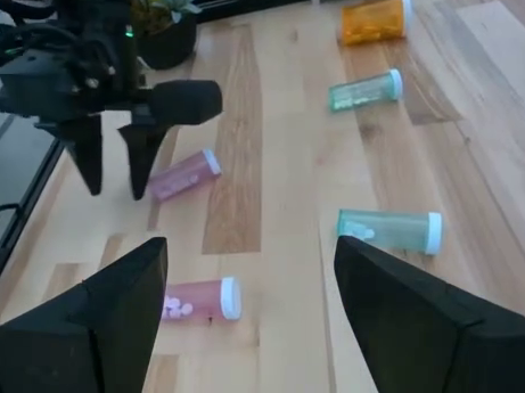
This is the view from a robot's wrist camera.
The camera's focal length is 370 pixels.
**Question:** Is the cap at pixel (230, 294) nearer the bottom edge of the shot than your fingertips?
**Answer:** yes

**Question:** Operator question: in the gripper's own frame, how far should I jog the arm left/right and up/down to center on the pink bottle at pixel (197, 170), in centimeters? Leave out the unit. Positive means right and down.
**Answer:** (-3.0, 4.3)

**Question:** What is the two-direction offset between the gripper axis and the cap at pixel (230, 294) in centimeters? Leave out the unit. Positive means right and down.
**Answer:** (-0.3, 8.8)

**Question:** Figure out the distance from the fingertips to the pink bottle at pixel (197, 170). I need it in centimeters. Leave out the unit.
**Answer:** 22.4

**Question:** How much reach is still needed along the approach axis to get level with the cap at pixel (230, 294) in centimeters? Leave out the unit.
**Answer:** 10.0

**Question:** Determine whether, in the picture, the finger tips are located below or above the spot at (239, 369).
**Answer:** above

